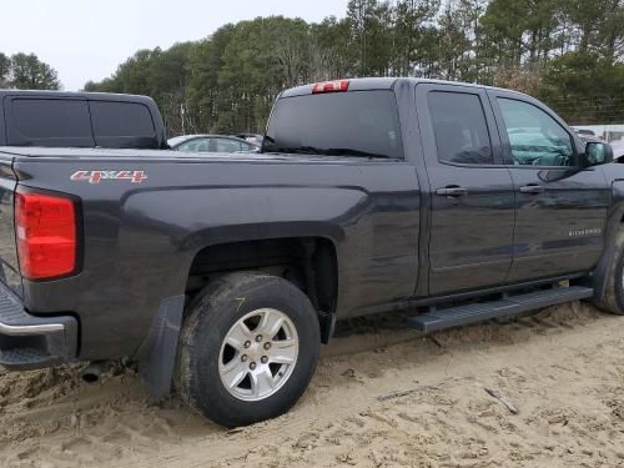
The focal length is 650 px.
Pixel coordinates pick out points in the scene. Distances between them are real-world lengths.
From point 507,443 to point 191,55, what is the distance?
68.5m

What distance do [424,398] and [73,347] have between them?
2.02 metres

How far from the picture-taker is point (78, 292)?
2.89m

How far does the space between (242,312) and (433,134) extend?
70.4 inches

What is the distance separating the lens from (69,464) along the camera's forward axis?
10.2ft

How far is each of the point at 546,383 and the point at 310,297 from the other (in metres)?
1.65

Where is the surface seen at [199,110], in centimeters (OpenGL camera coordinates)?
(-1083, 1183, -6322)

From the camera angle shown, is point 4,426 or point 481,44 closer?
point 4,426

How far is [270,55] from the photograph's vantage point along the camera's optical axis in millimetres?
44054

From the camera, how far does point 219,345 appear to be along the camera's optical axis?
128 inches

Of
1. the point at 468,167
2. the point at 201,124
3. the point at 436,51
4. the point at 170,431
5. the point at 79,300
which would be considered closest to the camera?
the point at 79,300

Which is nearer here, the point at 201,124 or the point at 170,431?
the point at 170,431

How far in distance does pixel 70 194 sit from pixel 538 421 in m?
2.70

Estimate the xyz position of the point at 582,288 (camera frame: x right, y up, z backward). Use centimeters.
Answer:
(224, -46, -537)

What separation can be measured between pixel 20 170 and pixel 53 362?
2.82ft

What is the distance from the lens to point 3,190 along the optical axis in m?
3.09

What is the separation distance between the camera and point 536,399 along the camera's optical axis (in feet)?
12.8

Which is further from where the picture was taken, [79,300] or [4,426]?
[4,426]

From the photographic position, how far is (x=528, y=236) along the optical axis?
4703mm

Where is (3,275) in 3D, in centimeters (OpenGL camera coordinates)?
(-155, -21, -329)

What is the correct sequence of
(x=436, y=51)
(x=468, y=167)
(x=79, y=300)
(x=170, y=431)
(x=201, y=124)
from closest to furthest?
(x=79, y=300), (x=170, y=431), (x=468, y=167), (x=436, y=51), (x=201, y=124)

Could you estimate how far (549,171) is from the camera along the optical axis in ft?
16.0

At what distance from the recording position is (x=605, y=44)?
1470 inches
